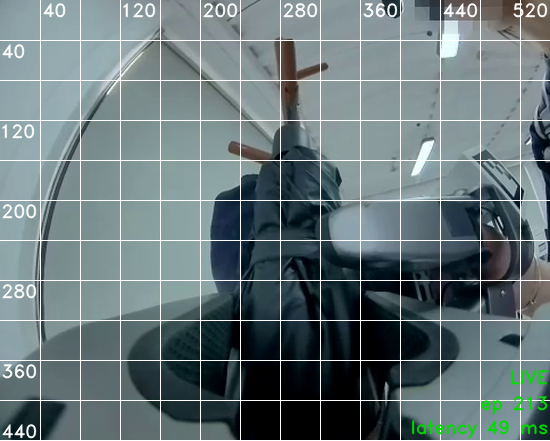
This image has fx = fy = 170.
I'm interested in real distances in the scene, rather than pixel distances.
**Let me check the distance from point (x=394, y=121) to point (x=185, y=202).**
about 8.8 feet

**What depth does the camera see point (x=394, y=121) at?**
about 6.0 feet

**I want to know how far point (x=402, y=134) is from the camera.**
about 6.6 feet

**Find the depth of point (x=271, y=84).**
about 4.6 feet

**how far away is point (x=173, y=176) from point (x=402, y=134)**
about 9.7 feet

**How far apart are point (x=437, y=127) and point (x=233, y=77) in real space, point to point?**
about 9.7 feet

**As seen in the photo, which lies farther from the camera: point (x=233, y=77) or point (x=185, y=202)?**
point (x=233, y=77)

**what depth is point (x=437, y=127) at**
about 5.7 feet

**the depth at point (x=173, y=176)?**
about 2.9 feet

